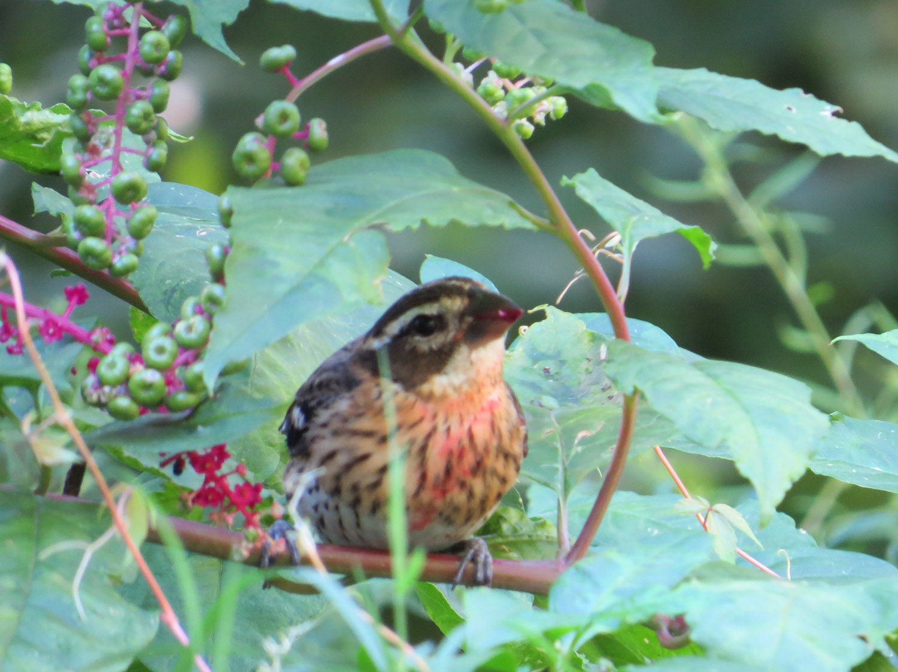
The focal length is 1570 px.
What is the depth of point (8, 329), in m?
0.498
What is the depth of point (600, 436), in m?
0.577
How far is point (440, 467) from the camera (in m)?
0.618
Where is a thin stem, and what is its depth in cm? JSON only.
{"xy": [337, 64], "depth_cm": 49.2}
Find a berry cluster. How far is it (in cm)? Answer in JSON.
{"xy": [279, 127], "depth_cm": 48.6}
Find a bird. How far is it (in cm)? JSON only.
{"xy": [427, 424], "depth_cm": 63.0}
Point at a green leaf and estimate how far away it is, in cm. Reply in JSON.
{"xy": [332, 242], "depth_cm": 45.4}
